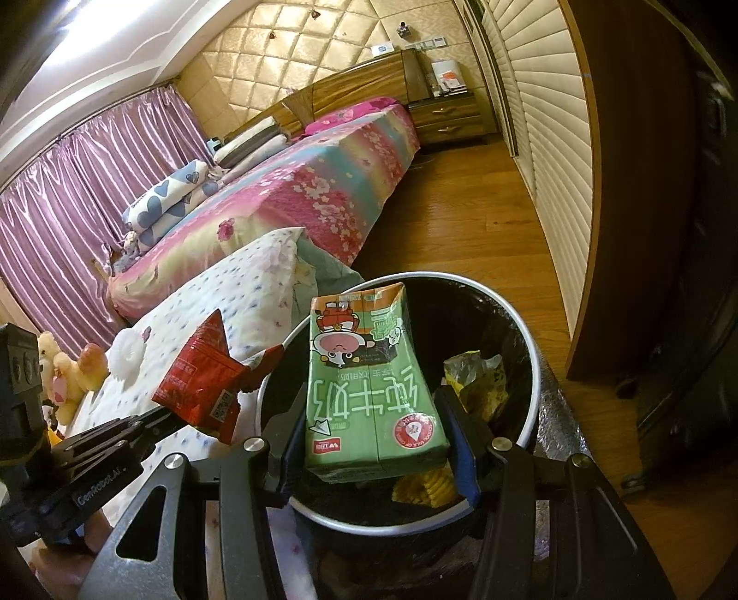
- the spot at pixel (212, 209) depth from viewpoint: 92.8 centimetres
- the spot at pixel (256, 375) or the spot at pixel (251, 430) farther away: The spot at pixel (251, 430)
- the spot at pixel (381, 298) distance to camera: 13.4 centimetres
